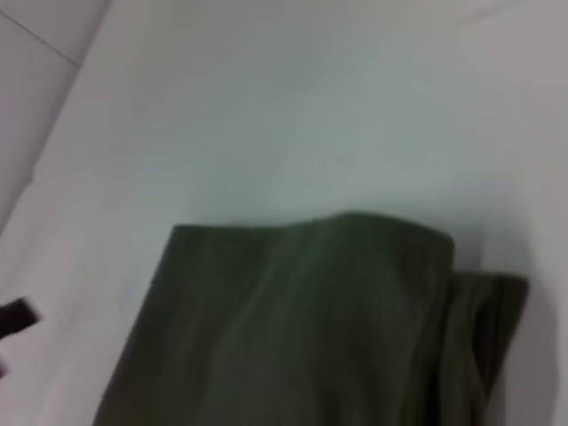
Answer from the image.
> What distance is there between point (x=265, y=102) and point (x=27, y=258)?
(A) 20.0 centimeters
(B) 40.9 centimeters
B
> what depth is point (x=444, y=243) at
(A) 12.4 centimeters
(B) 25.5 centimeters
B
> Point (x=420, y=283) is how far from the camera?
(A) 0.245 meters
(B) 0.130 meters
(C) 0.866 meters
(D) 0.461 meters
A
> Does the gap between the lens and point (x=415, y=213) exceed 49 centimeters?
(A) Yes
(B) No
B
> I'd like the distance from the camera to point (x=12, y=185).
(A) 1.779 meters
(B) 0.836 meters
B
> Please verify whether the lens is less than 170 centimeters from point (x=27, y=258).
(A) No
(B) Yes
B
